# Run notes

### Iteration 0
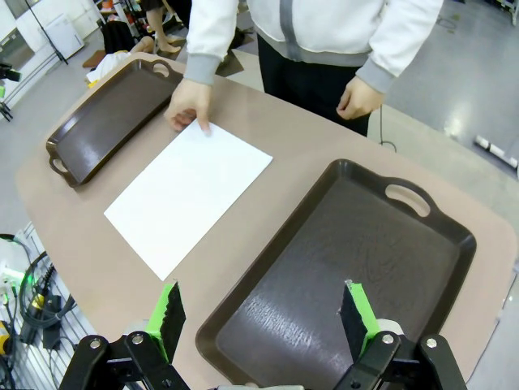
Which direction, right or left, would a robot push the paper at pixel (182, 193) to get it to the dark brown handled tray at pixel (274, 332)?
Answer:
Right
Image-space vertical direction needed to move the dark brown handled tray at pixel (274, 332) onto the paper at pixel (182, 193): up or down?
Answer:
Up

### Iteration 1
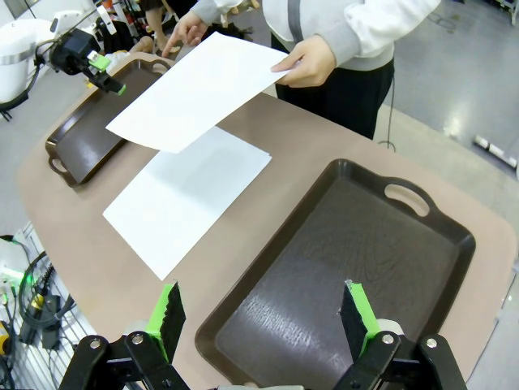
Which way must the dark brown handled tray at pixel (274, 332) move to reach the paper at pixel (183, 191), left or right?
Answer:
Left
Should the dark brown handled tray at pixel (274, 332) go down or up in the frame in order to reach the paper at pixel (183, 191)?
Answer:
Up
